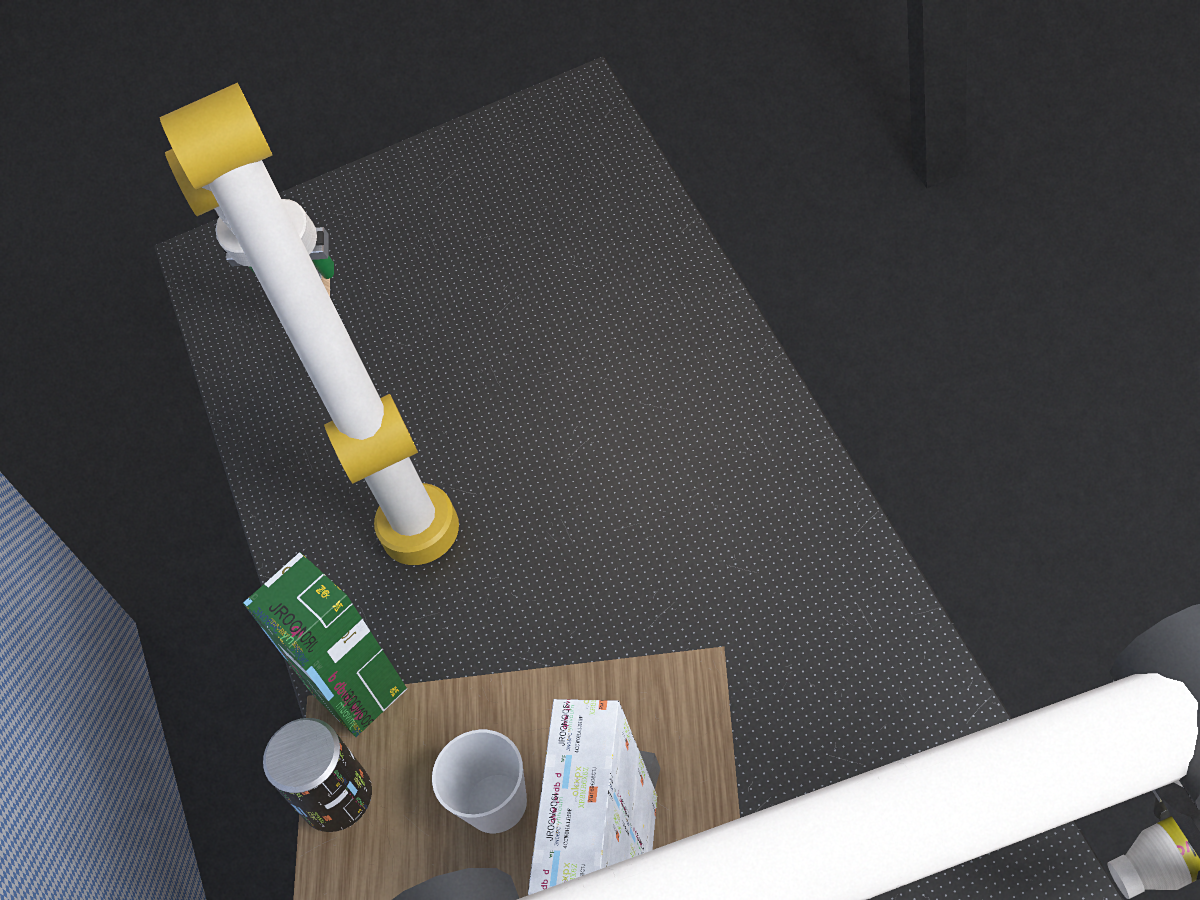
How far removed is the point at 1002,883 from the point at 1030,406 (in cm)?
127.2

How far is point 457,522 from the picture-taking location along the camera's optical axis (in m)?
1.74

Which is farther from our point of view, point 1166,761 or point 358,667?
point 358,667

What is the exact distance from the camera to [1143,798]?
7.229 feet

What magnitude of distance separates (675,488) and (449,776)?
39.6cm

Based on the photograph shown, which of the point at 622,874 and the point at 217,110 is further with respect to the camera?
the point at 217,110

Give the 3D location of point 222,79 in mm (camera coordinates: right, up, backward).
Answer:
(-780, 766, -3365)

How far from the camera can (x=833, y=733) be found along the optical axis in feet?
5.05

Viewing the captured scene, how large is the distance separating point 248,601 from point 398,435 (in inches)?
8.43

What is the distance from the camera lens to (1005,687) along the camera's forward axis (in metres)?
2.33

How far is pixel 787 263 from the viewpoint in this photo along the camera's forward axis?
2826mm

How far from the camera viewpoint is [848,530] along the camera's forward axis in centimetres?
165.7

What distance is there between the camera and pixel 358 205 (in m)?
2.04

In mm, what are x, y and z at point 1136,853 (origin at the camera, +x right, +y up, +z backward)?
(404, -304, -1226)

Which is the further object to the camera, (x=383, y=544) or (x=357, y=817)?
(x=383, y=544)

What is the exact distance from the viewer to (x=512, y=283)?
6.305 ft

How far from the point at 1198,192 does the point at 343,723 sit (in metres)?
1.84
